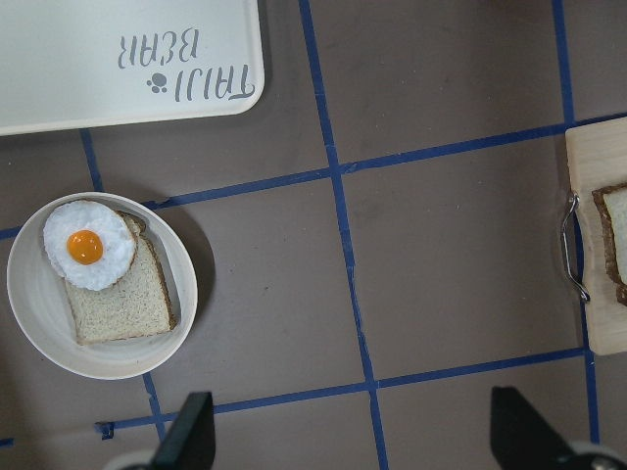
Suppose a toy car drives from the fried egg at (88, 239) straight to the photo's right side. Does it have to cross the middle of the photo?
yes
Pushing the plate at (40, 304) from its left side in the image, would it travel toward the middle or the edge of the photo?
the middle
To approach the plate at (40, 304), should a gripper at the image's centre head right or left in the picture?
left
